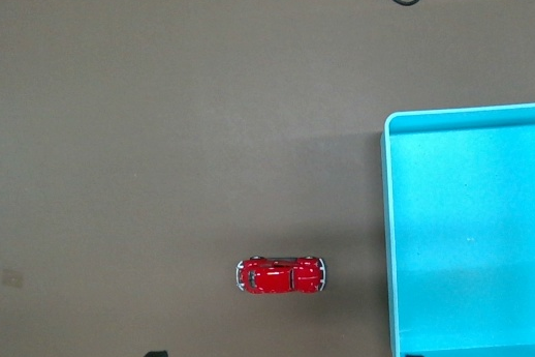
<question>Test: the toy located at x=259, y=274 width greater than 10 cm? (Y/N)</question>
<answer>N.</answer>
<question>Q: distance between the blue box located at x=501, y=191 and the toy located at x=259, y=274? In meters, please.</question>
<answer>0.329 m.</answer>
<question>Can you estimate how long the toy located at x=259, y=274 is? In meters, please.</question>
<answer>0.116 m.</answer>
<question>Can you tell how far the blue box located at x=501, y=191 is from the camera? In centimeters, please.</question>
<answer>51.8 cm.</answer>
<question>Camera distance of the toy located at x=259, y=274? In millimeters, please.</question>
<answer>502 mm.</answer>
